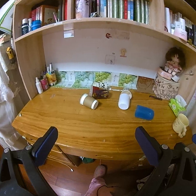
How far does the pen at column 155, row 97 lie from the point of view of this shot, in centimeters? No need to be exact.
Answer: about 61 centimeters
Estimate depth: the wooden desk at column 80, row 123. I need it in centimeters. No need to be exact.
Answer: about 43 centimeters
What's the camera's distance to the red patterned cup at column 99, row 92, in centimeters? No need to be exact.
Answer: about 55 centimeters
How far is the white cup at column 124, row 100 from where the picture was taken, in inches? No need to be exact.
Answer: about 20 inches
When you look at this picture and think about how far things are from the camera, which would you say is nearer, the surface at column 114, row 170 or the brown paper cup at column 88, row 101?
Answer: the brown paper cup at column 88, row 101
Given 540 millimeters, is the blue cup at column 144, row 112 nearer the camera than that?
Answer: yes
